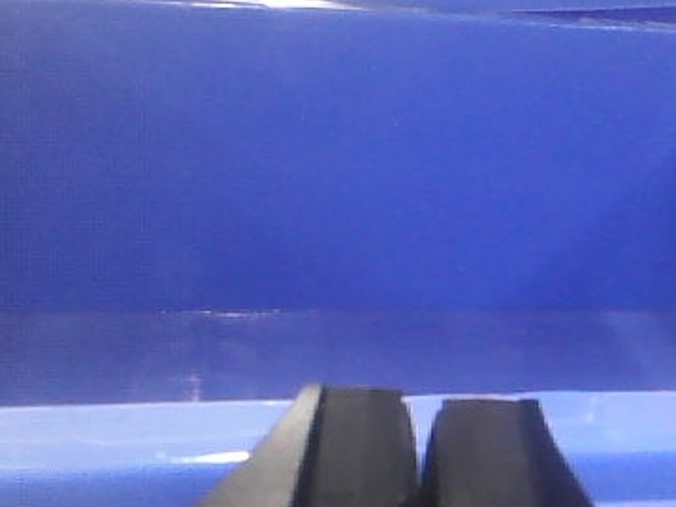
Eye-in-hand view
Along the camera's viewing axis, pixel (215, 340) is 48.4 cm out.
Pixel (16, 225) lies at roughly 48.5 cm from the camera.
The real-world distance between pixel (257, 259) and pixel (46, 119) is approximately 12.4 cm.
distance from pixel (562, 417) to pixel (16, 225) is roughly 37.3 cm
